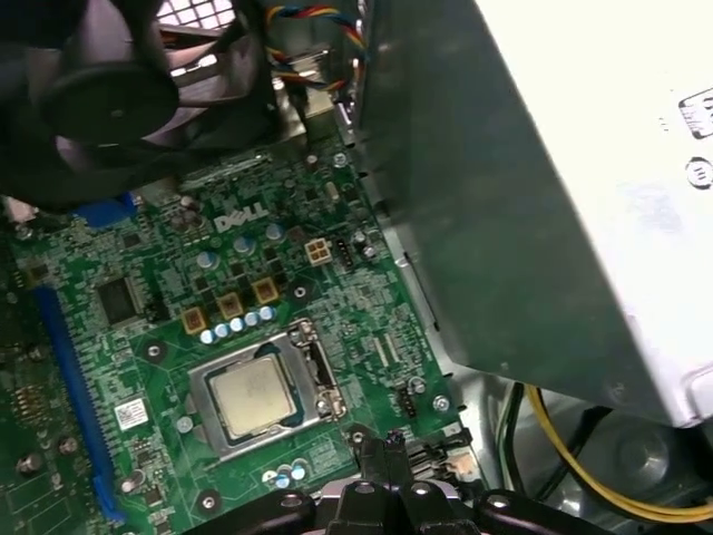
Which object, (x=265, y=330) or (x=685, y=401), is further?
(x=265, y=330)

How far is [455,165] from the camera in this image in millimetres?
129

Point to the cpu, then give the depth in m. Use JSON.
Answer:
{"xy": [251, 397], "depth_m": 0.206}

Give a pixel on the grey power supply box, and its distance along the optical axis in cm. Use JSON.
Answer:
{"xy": [535, 201], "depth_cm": 9.6}

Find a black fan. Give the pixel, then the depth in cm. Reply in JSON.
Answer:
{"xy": [113, 100], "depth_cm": 12.1}

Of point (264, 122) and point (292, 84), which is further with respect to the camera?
point (292, 84)

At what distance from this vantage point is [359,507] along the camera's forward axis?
3.79 inches

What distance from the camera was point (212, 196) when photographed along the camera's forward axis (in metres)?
0.223

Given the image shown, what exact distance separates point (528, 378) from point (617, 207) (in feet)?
0.235

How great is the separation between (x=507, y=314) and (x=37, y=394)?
0.603 feet

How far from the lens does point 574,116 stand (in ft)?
0.280

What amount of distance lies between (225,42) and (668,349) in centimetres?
13.5

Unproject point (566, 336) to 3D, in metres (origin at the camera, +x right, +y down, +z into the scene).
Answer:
(0.050, 0.015, 0.105)

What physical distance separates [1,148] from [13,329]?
0.082m

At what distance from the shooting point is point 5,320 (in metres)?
0.175

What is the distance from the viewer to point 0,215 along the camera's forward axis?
0.651ft

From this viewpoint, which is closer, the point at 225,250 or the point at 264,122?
the point at 264,122

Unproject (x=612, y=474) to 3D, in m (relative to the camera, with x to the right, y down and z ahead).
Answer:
(0.134, 0.105, 0.228)

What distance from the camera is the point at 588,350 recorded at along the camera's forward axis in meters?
0.097

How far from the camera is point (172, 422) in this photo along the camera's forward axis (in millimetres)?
208
